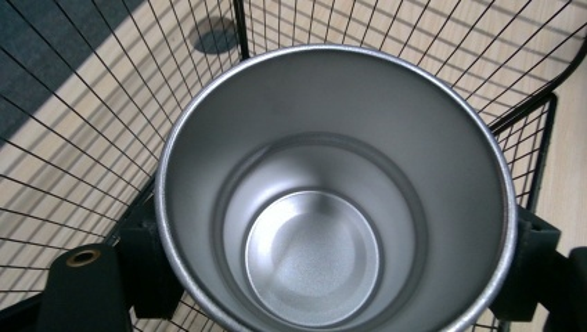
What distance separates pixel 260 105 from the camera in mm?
85

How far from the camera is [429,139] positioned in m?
0.081

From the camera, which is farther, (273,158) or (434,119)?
(273,158)

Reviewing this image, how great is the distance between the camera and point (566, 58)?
12.14 inches

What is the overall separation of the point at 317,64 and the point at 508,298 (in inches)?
2.85

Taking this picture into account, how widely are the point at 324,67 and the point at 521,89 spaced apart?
0.303 m

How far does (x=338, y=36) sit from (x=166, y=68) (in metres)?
0.169

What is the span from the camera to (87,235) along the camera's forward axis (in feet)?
0.705

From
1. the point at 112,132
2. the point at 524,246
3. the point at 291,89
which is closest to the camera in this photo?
the point at 524,246

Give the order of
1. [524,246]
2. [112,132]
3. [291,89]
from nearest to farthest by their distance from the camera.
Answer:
[524,246], [291,89], [112,132]

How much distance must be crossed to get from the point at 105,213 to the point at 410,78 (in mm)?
230

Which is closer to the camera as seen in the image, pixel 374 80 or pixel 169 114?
pixel 374 80

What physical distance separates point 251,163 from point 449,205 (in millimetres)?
58

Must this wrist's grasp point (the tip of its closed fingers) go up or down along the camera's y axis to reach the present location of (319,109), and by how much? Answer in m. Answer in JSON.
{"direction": "up", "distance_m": 0.025}

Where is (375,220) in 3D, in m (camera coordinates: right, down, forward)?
(0.028, 0.018, 0.102)

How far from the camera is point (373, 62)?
0.078 metres

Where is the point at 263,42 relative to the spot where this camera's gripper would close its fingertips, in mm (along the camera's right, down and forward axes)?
(-39, -130, 182)

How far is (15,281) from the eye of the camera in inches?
7.96

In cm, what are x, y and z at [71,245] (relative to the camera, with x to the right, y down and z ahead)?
(-15.8, 5.6, 21.2)

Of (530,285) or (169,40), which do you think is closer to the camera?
(530,285)

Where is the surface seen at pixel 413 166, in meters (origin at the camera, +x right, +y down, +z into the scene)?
(0.035, 0.000, 0.088)

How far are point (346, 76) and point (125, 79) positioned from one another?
252 mm

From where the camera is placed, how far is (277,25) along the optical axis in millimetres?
304

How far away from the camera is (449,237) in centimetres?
7.5

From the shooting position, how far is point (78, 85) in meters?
0.260

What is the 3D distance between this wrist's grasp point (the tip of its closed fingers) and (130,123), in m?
0.204

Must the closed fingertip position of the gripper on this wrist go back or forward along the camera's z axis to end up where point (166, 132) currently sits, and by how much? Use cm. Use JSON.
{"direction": "forward", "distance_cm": 13.7}
